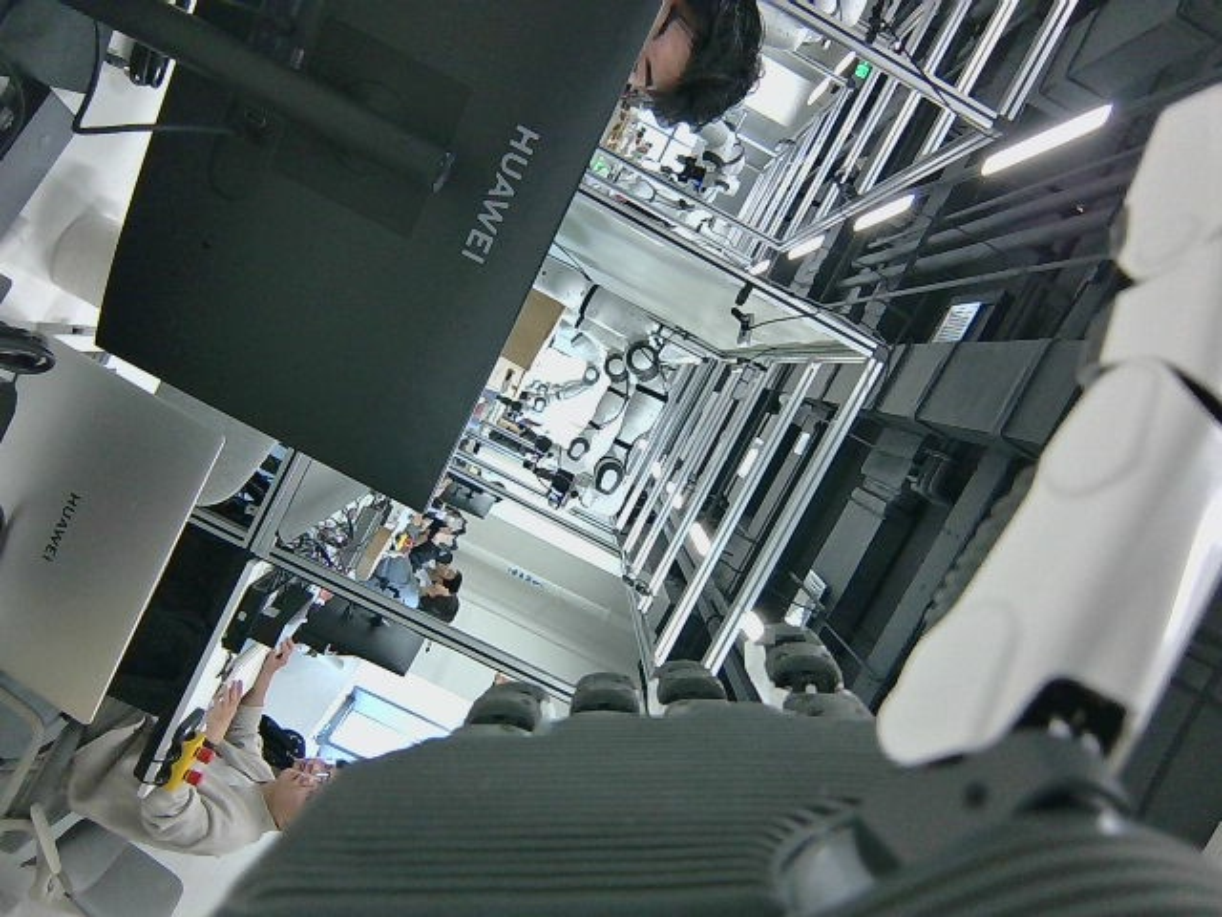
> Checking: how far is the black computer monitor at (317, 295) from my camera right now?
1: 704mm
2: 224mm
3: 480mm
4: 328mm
1: 704mm
